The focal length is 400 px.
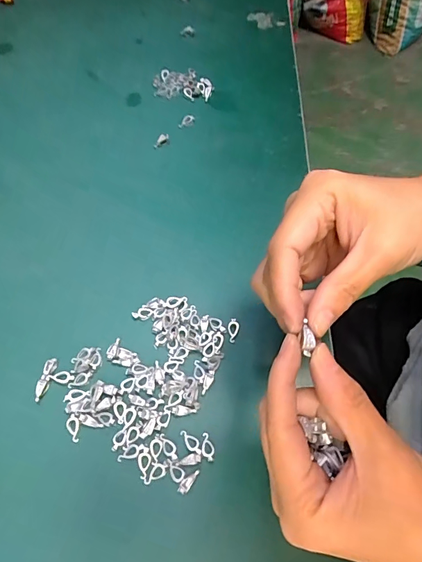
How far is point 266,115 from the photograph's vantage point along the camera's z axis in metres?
0.425

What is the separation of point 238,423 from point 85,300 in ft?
0.498

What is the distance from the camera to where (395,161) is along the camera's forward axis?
1.455m

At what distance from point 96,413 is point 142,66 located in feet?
1.251

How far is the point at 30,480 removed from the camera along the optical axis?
262 millimetres

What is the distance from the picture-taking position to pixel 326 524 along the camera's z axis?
15.8 centimetres

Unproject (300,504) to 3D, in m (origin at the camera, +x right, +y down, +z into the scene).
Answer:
(0.036, 0.090, 0.161)

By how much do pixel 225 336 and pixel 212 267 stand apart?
0.062 meters

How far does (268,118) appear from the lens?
16.63 inches

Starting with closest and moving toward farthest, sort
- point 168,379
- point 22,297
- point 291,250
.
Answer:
point 291,250
point 168,379
point 22,297

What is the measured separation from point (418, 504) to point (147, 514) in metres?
0.172

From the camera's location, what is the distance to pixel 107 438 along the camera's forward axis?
10.65 inches

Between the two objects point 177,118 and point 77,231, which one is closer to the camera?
point 77,231

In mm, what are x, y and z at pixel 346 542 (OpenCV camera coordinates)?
(54, 104, 158)

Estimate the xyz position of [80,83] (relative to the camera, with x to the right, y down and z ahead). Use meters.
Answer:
(-0.145, -0.218, 0.442)

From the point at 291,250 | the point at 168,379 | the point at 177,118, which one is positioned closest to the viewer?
the point at 291,250

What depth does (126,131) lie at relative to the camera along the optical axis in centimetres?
41.0

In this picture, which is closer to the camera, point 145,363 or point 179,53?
point 145,363

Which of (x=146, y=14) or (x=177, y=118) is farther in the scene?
(x=146, y=14)

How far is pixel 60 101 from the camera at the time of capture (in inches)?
16.90

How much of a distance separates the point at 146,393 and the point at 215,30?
1.478 ft

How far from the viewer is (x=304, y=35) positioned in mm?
1926

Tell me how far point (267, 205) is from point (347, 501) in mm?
253
